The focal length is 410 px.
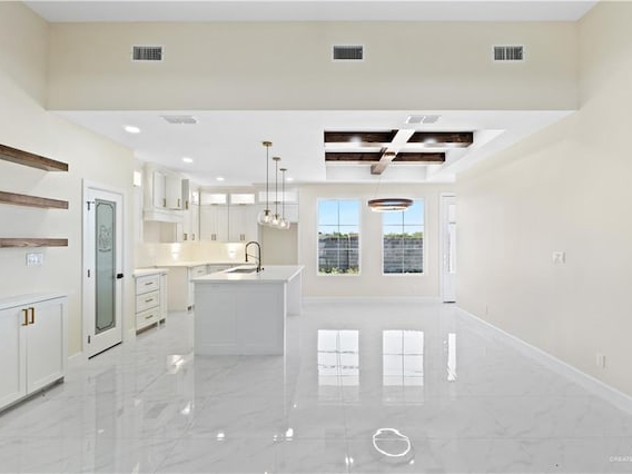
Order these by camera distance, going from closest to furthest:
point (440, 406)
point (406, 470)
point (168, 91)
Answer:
point (406, 470) → point (440, 406) → point (168, 91)

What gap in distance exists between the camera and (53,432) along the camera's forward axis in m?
2.96

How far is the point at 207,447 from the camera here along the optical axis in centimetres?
273

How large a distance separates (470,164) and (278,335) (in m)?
4.15

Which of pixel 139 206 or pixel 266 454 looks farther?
pixel 139 206

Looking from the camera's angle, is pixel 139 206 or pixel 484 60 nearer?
pixel 484 60

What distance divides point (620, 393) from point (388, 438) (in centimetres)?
210

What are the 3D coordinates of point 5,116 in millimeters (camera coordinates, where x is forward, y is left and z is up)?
(3568, 2682, 1042)

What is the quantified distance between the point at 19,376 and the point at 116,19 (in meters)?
3.30

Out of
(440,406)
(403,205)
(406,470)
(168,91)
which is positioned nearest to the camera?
(406,470)

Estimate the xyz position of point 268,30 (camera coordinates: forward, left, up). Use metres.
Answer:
(3.97, 0.45, 1.98)

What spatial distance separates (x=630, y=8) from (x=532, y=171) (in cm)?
187

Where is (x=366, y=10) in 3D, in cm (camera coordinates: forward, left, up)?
(382, -47, 210)

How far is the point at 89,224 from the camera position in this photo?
15.7 ft

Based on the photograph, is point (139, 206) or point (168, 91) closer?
point (168, 91)

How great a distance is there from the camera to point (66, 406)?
3.40m

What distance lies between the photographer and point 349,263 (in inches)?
358

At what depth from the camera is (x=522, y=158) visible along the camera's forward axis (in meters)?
5.08

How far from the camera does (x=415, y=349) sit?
5.12m

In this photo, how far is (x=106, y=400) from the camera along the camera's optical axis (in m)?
3.54

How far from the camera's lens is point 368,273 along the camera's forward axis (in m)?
8.99

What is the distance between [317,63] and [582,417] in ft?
12.3

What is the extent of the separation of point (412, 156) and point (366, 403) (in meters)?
4.99
